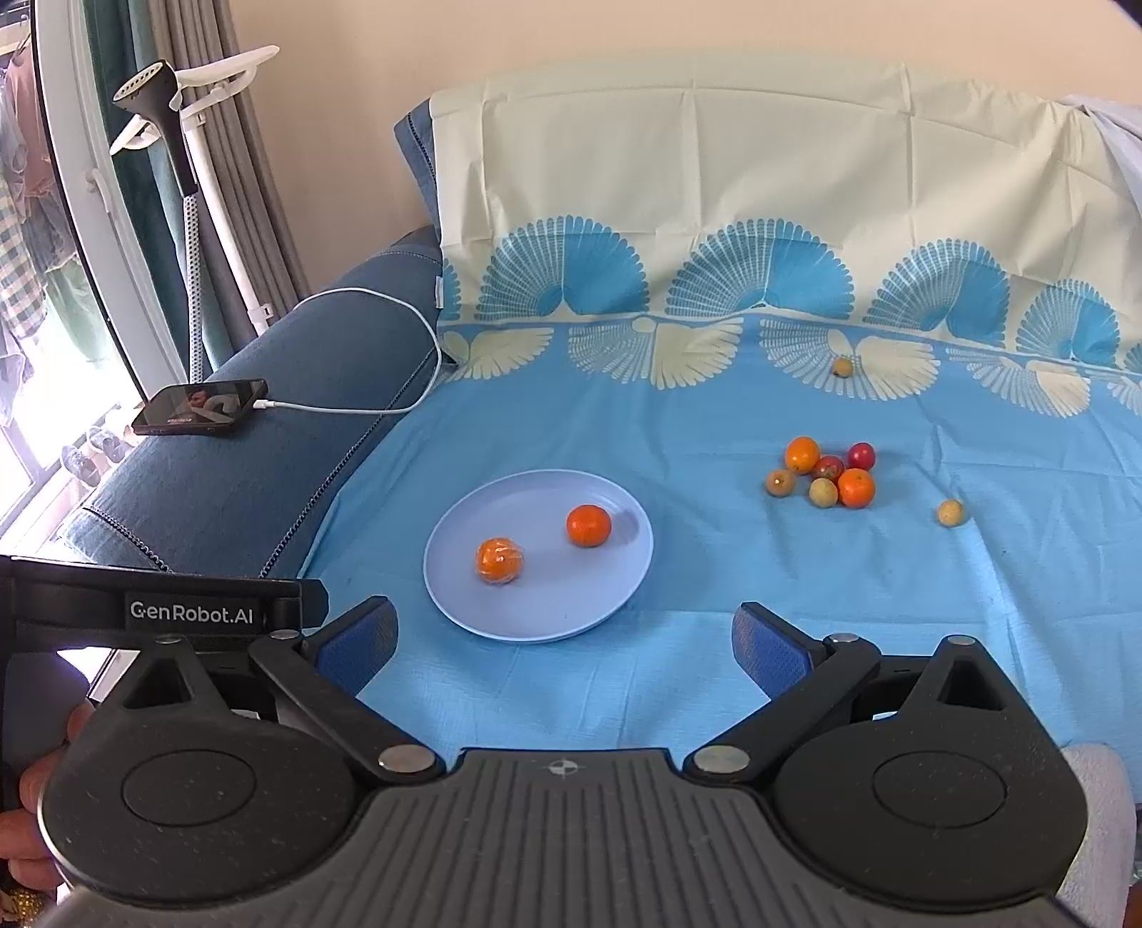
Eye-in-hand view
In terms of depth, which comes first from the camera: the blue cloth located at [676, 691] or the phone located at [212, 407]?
the blue cloth
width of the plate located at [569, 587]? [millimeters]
192mm
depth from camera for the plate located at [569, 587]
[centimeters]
43.0cm
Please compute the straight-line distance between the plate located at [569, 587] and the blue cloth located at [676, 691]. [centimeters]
12.6cm
